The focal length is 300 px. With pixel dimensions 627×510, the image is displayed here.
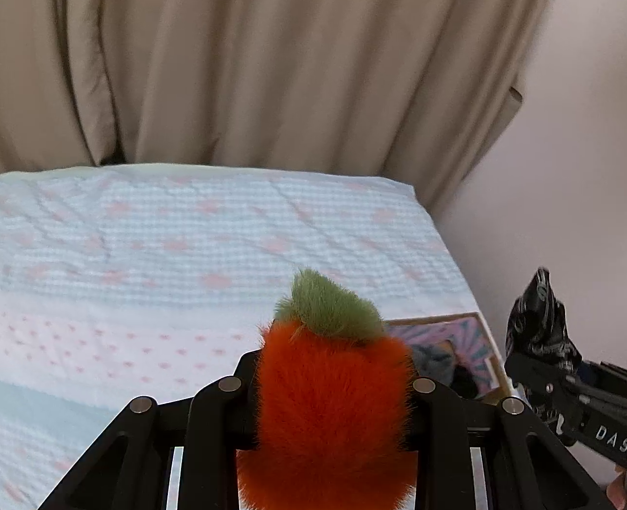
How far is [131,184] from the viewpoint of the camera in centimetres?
59.2

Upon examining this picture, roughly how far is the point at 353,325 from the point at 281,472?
0.170 feet

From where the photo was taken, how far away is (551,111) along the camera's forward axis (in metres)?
0.495

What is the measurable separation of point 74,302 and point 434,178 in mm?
990

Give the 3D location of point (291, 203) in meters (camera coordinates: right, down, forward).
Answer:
(-0.051, -0.114, 0.671)

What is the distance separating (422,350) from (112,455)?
0.470 metres

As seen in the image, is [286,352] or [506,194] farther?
[506,194]

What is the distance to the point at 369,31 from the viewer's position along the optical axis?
47.7 cm

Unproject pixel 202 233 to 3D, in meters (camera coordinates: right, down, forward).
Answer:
(-0.219, -0.042, 0.566)

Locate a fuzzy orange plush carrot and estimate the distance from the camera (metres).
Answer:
(328, 423), 0.071 metres

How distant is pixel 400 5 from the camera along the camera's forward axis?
17.48 inches

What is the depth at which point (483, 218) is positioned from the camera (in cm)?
76.4

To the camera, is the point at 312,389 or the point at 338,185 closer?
the point at 312,389

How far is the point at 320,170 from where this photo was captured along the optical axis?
0.752 m

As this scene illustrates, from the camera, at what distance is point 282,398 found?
0.075 m

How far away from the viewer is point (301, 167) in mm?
728

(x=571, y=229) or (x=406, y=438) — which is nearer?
(x=406, y=438)

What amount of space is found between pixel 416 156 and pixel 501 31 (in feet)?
1.493
